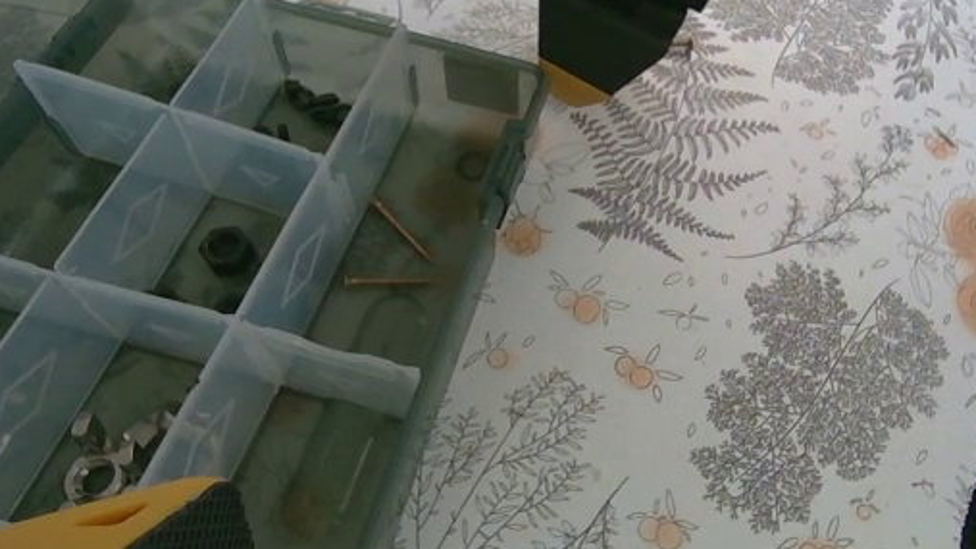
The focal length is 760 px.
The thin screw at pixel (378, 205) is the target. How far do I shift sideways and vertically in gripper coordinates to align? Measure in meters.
0.098 left, 0.062 down
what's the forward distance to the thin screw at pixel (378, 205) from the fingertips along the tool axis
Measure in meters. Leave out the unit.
0.236
